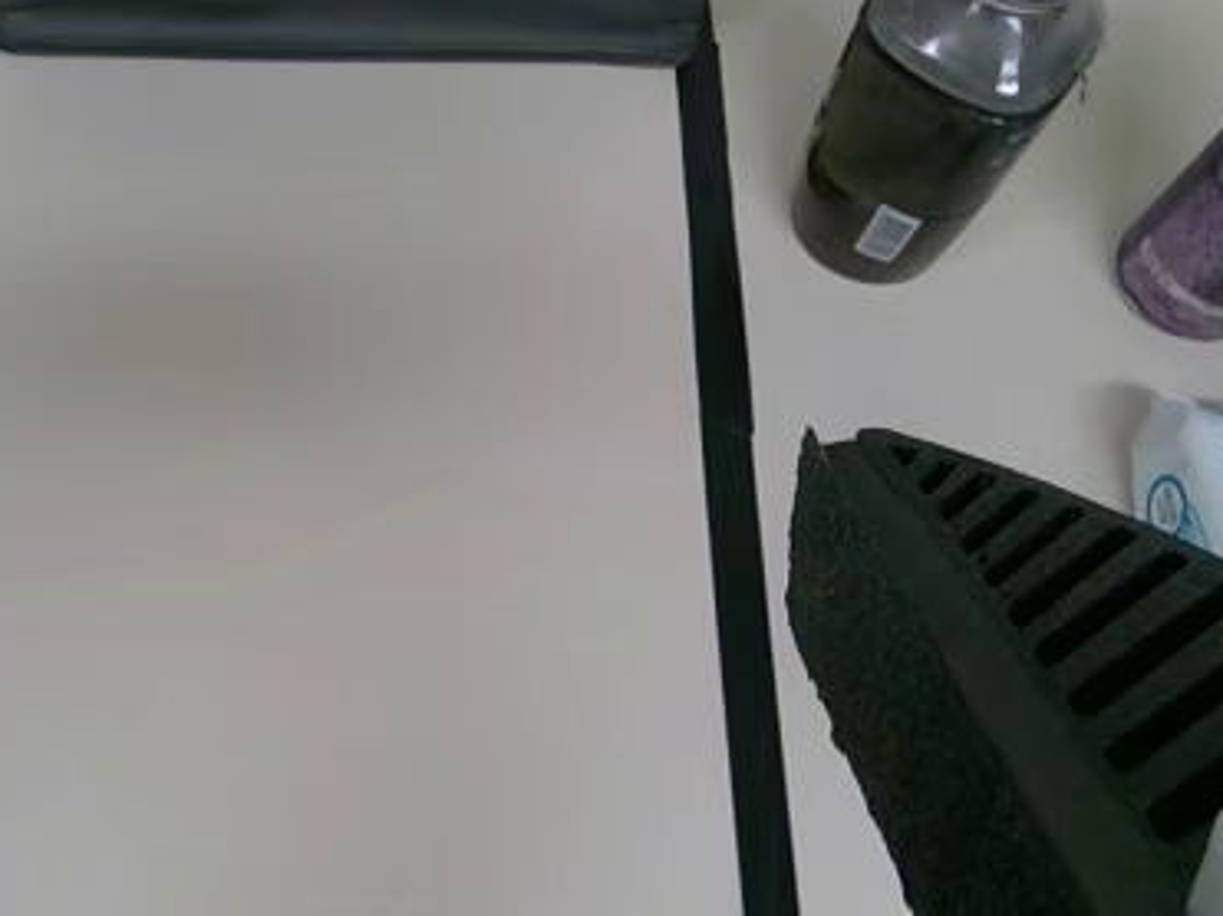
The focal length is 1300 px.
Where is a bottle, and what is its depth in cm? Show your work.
Position in the image: (977, 34)
Edge pixels: (868, 1), (1036, 129)
Size in pixels = √((1036 - 868)² + (129 - 1)²) = 211 px
Real size ≈ 6.7 cm
Depth = focal length · real size / size in pixels = 1300 · 6.7 / 211 = 41.3 cm
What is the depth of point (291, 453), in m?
0.472
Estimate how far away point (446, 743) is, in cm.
42.9
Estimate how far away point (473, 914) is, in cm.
40.6
